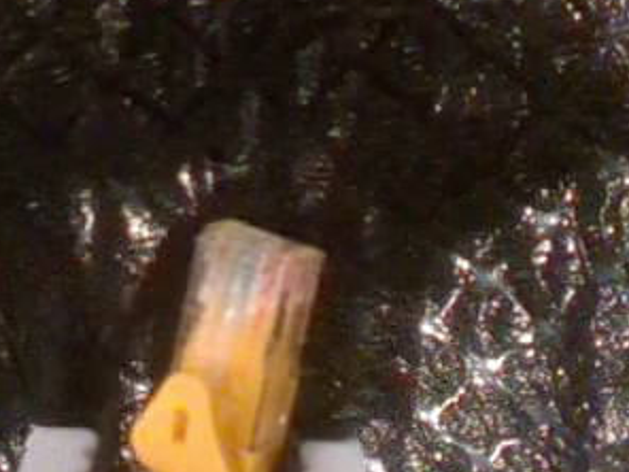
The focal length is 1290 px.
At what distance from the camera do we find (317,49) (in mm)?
126

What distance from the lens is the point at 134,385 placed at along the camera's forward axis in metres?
0.138

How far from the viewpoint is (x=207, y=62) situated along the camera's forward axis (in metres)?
0.124

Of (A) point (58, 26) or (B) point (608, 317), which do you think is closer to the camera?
(A) point (58, 26)

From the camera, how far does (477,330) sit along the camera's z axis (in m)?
0.142

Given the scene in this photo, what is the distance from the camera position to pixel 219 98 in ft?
0.413

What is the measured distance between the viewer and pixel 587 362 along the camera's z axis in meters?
0.145

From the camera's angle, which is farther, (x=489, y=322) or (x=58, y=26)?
(x=489, y=322)

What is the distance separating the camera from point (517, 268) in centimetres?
13.9

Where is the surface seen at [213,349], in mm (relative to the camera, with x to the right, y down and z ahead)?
(-10, 11, 127)

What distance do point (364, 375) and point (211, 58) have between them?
4.0 cm

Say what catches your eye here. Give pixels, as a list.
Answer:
- cable [219,413]

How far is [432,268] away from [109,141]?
0.121ft

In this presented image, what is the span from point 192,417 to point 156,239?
0.74 inches

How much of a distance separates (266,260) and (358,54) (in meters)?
0.022

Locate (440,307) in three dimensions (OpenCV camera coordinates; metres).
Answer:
(0.013, 0.008, 0.140)

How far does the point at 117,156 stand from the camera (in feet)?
0.416
